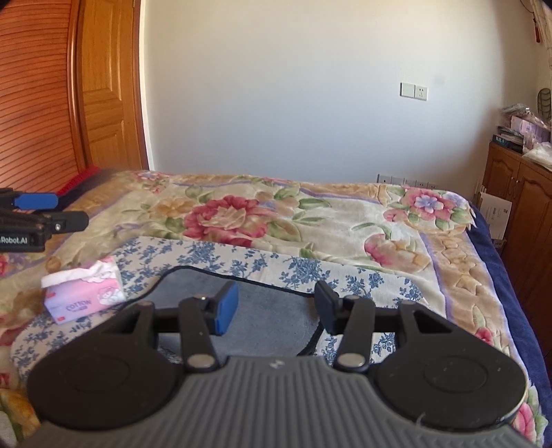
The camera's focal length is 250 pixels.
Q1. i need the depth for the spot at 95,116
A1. Around 4 feet

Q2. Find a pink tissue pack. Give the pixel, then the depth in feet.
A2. 85,293, 1 foot

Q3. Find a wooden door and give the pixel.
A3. 104,86

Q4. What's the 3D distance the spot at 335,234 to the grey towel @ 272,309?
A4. Around 1 foot

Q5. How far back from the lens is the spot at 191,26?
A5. Around 4 feet

